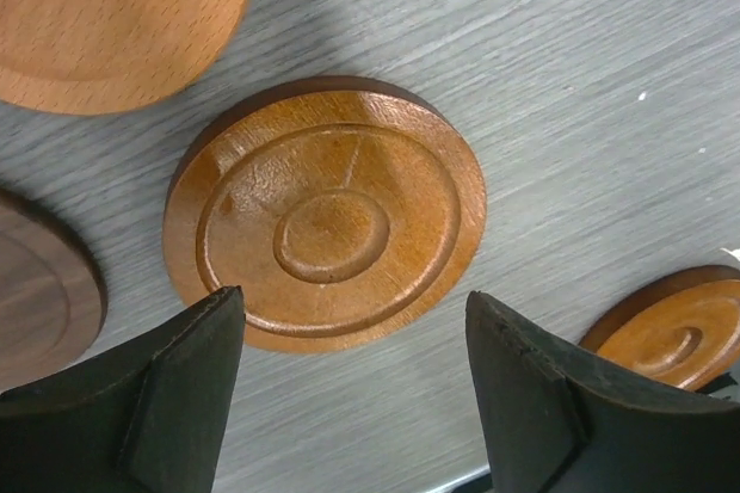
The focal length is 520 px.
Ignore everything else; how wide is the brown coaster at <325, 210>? 10.6 centimetres
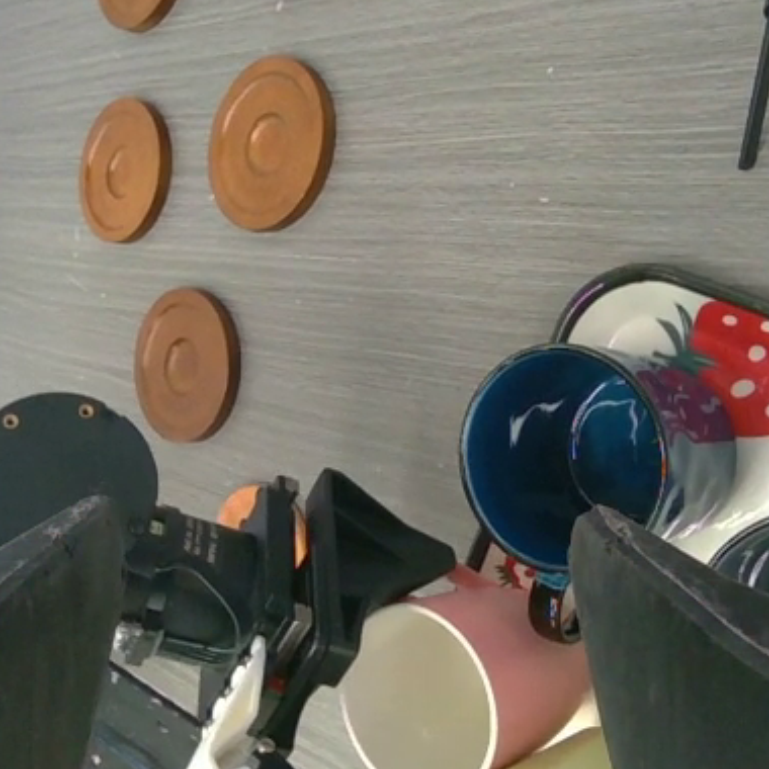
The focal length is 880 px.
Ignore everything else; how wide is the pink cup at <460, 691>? 9.2 centimetres
